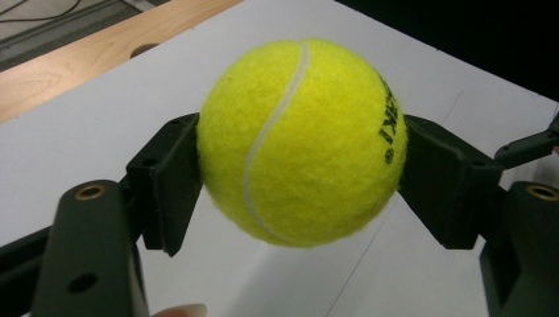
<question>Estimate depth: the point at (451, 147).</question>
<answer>8.3 cm.</answer>
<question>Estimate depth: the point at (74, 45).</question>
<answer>34.8 cm.</answer>
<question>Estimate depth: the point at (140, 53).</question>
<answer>35.1 cm.</answer>
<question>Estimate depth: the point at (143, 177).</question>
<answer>7.4 cm.</answer>
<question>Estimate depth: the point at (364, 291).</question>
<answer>19.6 cm.</answer>
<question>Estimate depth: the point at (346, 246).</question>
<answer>21.2 cm.</answer>
